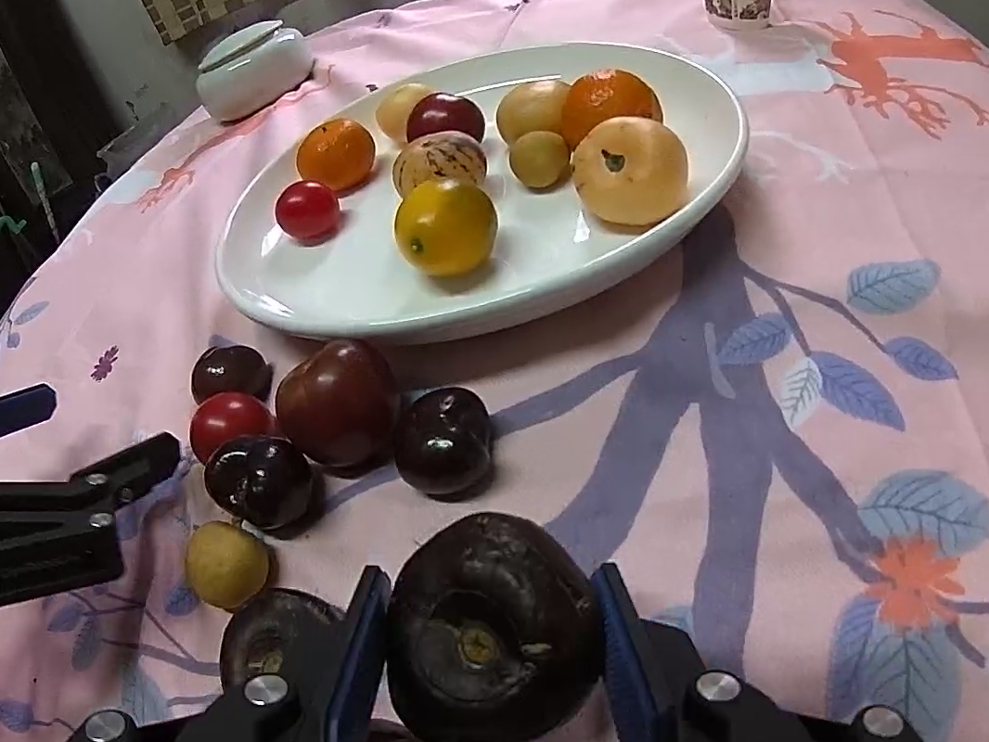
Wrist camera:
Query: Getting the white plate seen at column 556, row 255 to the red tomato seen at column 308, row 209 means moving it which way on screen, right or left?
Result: left
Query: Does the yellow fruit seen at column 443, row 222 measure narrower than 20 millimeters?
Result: no
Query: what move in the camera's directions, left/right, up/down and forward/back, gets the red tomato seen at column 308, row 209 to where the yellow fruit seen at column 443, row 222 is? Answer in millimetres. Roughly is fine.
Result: right: 72, down: 35, back: 61
